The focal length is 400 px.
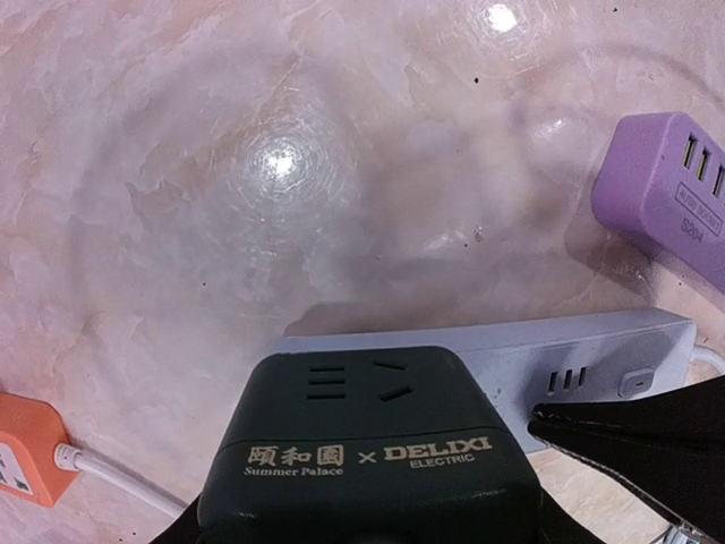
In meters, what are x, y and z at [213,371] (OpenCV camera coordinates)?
(-0.060, 0.039, 0.150)

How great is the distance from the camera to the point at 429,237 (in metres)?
0.140

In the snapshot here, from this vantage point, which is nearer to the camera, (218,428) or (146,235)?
(146,235)

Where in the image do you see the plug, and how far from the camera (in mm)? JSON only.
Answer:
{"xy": [368, 453], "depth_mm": 61}

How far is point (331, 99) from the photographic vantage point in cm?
12.7

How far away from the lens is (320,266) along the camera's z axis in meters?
0.141

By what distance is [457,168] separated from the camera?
0.442 feet

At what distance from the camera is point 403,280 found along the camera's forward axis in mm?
144

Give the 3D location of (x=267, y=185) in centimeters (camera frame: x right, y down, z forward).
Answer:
(-3.3, -3.0, 13.3)

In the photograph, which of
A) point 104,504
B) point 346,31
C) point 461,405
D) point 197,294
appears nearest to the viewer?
point 461,405

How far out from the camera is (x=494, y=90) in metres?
0.128

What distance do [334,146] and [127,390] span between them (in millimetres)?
136

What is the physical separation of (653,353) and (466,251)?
85 millimetres

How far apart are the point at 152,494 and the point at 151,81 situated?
0.620 ft

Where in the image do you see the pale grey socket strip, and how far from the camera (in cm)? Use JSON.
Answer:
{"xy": [589, 351], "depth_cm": 12.0}

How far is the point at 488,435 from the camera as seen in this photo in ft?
0.212

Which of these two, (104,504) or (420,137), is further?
(104,504)

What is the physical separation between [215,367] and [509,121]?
0.478 ft

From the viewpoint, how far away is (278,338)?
0.484 feet
